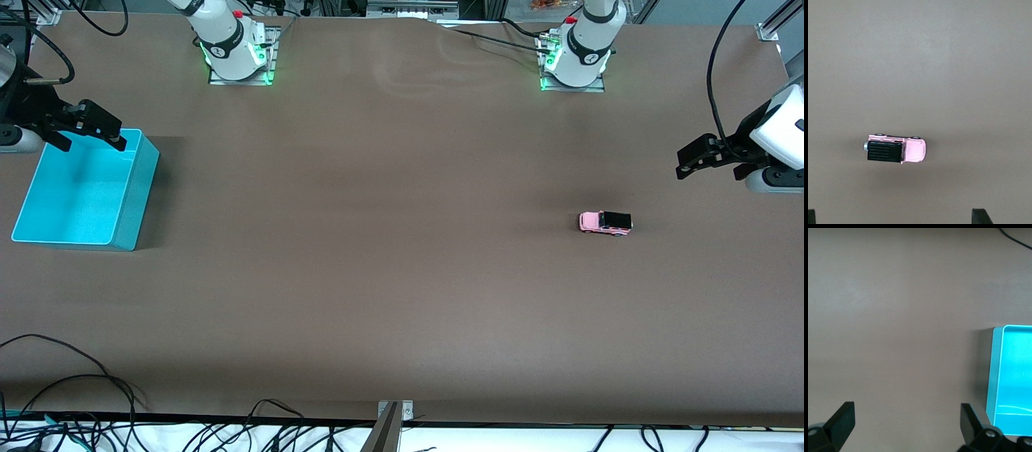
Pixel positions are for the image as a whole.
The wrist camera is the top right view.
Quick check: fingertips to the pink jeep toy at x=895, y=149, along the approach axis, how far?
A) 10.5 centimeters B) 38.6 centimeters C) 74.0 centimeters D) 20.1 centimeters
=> B) 38.6 centimeters
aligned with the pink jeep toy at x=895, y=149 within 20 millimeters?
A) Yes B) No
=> B) No
